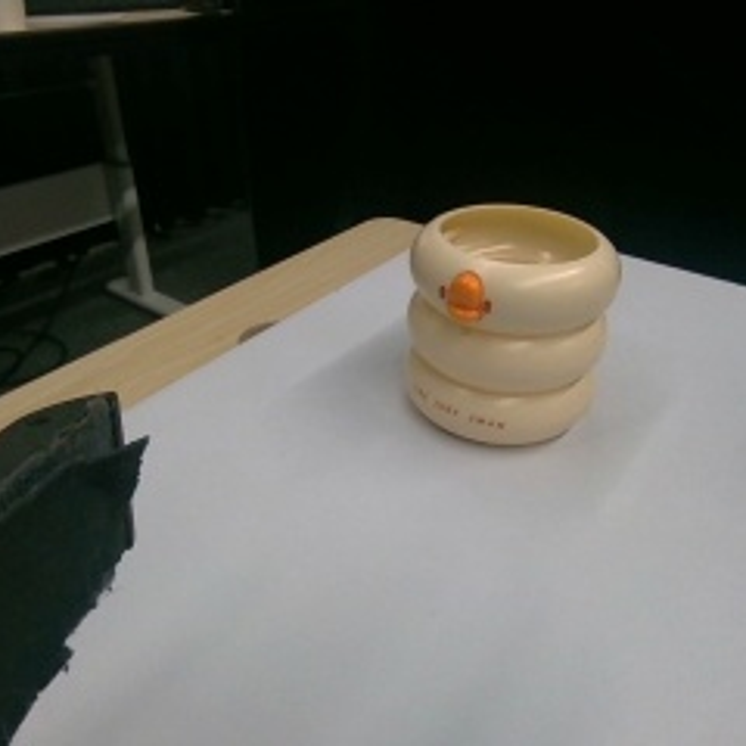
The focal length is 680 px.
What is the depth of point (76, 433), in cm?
7.3
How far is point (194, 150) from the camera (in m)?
2.18
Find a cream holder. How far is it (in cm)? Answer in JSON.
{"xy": [526, 278], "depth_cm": 29.0}
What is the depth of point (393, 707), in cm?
22.5
